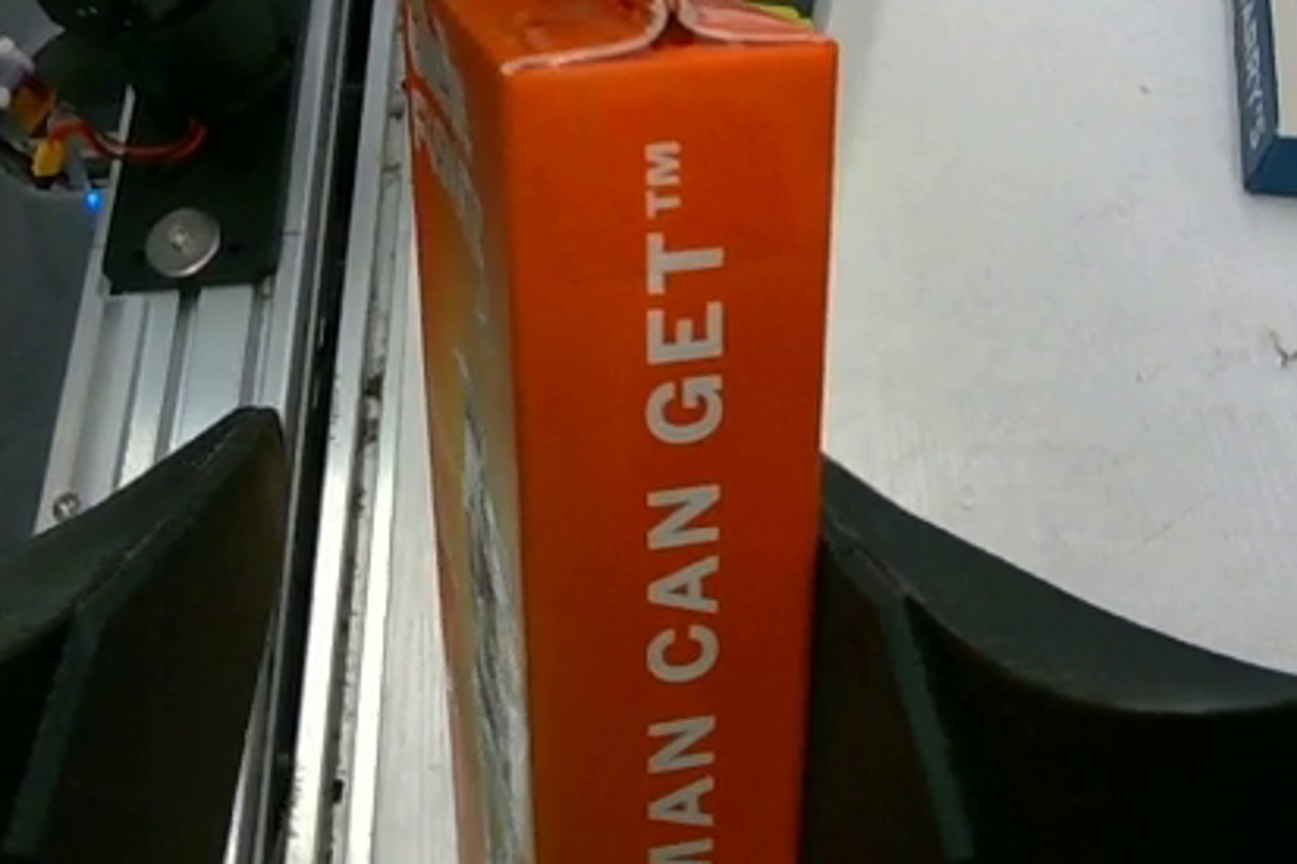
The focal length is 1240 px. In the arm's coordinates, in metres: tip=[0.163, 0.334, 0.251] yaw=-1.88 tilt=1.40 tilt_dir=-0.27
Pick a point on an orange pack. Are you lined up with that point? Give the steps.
Orange pack: at (617, 124)
Going straight down, the gripper lands at: (645, 749)
Offset right in the image ≈ 0.024 m (as if seen from straight overhead; perspective puts the point's pixel left of the landing spot)
Offset up in the image ≈ -0.008 m (as if seen from straight overhead; perspective puts the point's pixel above the landing spot)
Image right, in the arm's axes = (cos(yaw), sin(yaw)) = (cos(-1.88), sin(-1.88)) = (-0.304, -0.953)
Image up, in the arm's axes = (-sin(yaw), cos(yaw)) = (0.953, -0.304)
Move = offset right × image right + offset up × image up = 0.024 × (-0.304, -0.953) + (-0.008) × (0.953, -0.304) = (-0.015, -0.020) m
Target = tip + move = (0.163, 0.334) + (-0.015, -0.020) = (0.148, 0.314) m
Length of the move = √((-0.015)² + (-0.020)²) = 0.025 m
Lined up (within 0.02 m)? 0.025 ≥ 0.02, so no
